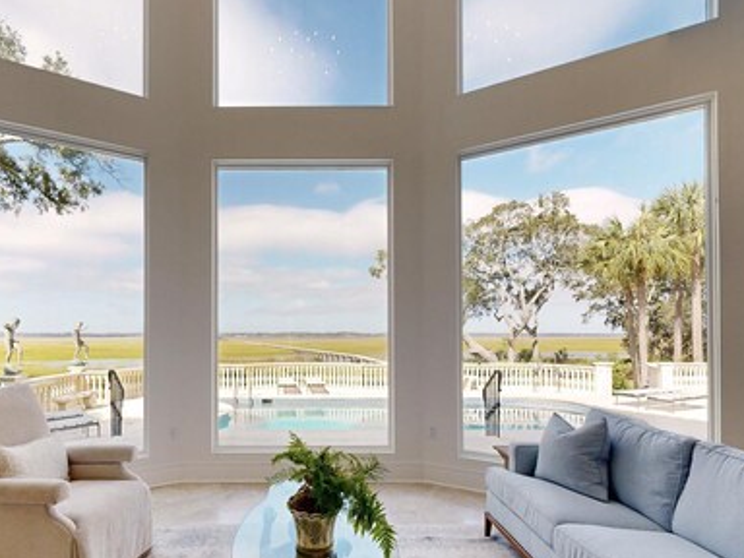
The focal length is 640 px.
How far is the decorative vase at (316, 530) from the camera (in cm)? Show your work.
Endpoints: (292, 520), (337, 520)
True span ≈ 17.2 cm
Apparent span = 337 - 292 = 45 px
Depth = focal length × true span / apparent span = 640 × 17.2 / 45 = 244.6 cm
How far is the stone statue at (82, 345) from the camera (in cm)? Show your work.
Endpoints: (80, 321), (82, 364)
True span ≈ 32.8 cm
Apparent span = √((82 - 80)² + (364 - 321)²) = 43 px
Depth = focal length × true span / apparent span = 640 × 32.8 / 43 = 488.2 cm
